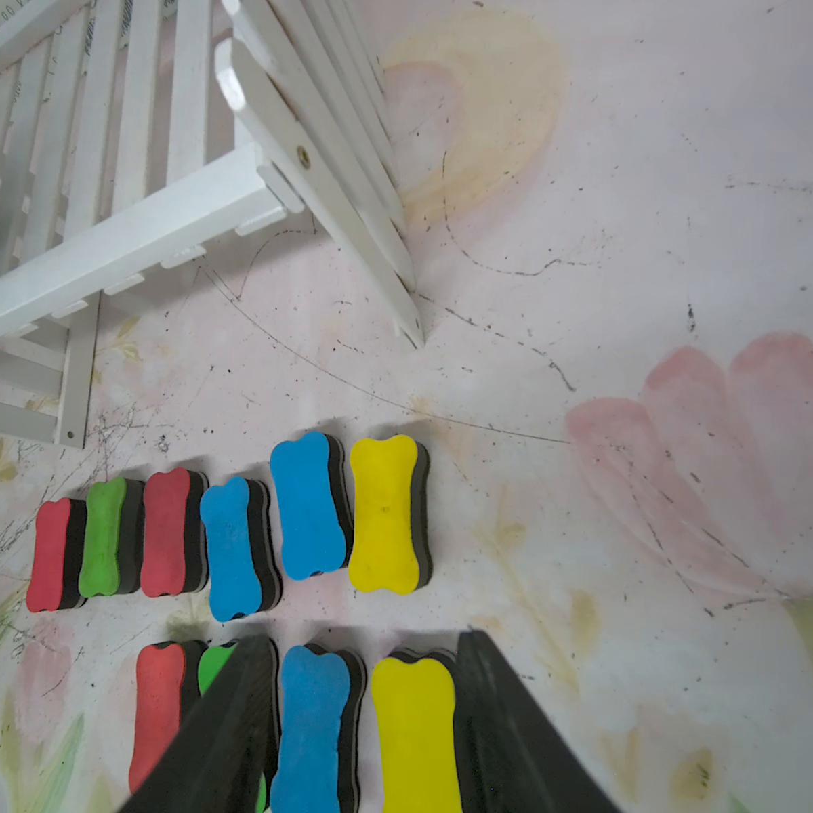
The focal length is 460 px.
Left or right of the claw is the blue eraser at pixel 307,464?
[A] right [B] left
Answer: [B]
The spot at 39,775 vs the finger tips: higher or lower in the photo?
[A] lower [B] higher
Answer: [A]
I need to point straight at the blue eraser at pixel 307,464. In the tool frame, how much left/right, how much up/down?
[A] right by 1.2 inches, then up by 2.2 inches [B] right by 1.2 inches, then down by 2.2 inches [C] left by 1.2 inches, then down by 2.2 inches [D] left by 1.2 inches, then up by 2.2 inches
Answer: [C]
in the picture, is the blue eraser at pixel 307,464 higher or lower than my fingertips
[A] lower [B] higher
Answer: [B]
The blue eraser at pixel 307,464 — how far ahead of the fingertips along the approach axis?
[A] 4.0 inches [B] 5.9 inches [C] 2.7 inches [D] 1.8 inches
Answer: [B]
